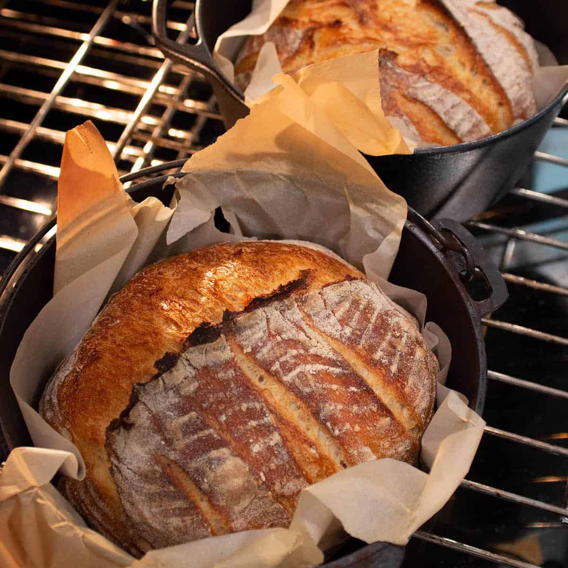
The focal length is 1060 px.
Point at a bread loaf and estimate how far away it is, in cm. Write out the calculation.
Position in the image: (235, 392)
Endpoints: (62, 480), (417, 326)
Apparent span = √((417 - 62)² + (480 - 326)²) = 387 px
Physical span ≈ 21.5 cm
Depth = focal length × physical span / apparent span = 1060 × 21.5 / 387 = 58.9 cm
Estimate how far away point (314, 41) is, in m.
0.771
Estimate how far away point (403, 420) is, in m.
0.599
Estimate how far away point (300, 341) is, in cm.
59.9
